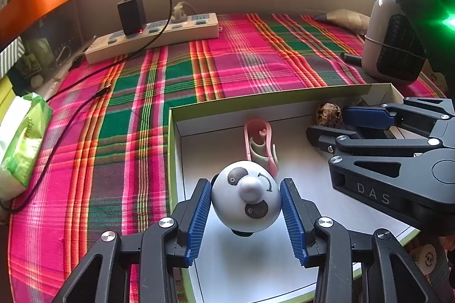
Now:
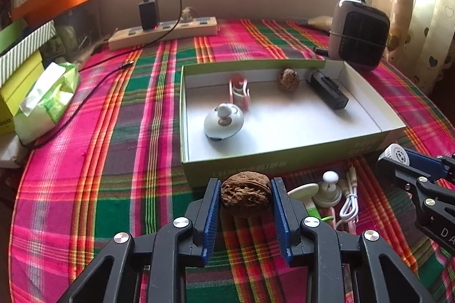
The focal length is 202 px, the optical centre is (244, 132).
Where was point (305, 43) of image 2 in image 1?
[329, 47]
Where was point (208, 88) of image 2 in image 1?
[212, 136]
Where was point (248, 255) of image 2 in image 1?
out of view
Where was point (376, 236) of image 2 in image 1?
on the gripper
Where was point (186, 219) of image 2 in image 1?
on the gripper
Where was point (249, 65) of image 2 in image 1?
[270, 98]
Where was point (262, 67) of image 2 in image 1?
[288, 101]
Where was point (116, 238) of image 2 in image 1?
on the gripper
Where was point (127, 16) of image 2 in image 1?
[110, 17]
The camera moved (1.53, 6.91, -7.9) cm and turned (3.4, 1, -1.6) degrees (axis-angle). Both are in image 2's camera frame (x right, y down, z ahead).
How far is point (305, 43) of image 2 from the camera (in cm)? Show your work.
Same point in image 1: (329, 47)
Lens distortion: too large to triangulate
Depth by eye ≈ 40.8 cm
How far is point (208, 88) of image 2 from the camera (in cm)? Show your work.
Same point in image 1: (212, 136)
Lens distortion: small
Corrected for the turn = (212, 136) rotated by (-3.4, -1, 1.6) degrees = (208, 147)
Disparity in y = 147 − 88 = 59 px
Pixels from centre = 147 − 132 = 15 px
Depth = (focal length × move down − pixels from centre × move ahead) / disparity = (202 × 6.91 − 15 × (-7.9)) / 59 = (1395.82 − (-118.5)) / 59 = 1514.32 / 59 = 25.7 cm
